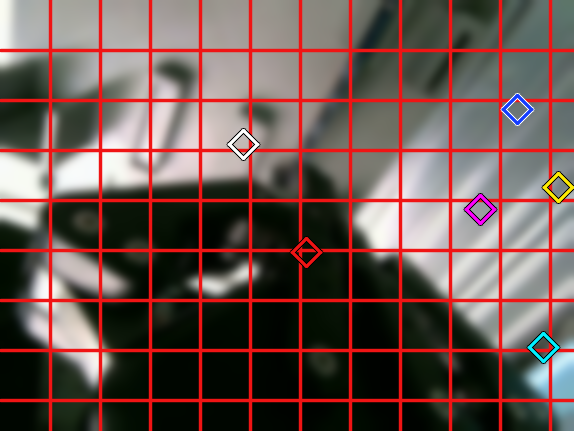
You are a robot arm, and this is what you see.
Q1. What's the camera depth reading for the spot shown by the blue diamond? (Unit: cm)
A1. 19.0 cm.

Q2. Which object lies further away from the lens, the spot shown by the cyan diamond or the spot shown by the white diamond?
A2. The spot shown by the cyan diamond.

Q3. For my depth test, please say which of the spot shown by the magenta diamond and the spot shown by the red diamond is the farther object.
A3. The spot shown by the magenta diamond.

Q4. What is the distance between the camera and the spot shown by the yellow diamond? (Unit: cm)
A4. 21.3 cm.

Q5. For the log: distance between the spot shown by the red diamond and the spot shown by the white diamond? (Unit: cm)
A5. 10.9 cm.

